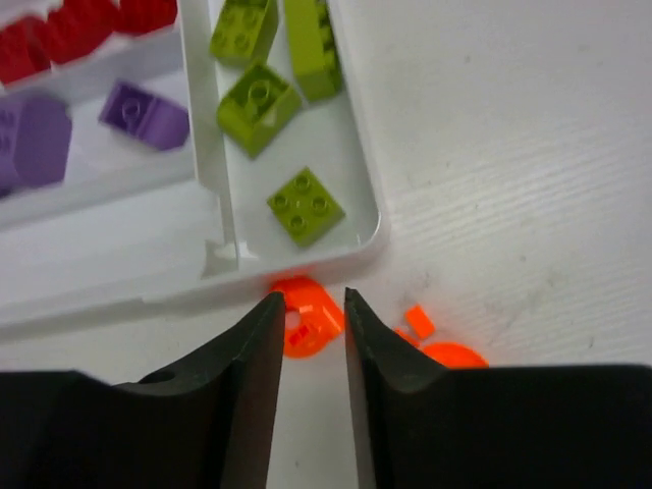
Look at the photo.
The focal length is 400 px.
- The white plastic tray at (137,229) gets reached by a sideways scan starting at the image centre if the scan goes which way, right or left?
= left
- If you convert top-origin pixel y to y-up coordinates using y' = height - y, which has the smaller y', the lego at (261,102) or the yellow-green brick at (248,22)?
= the lego
